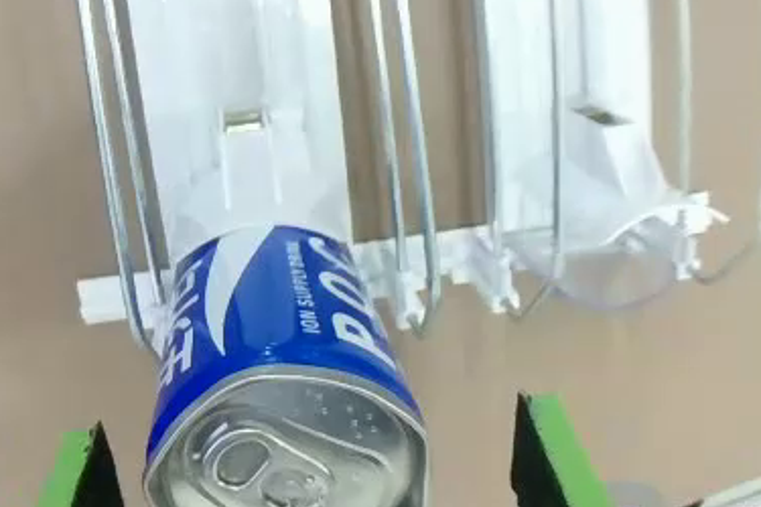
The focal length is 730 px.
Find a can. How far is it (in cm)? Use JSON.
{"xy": [285, 477], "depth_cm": 12.3}
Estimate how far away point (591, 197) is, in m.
0.22
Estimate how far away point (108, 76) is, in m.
0.23
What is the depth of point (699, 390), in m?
0.30
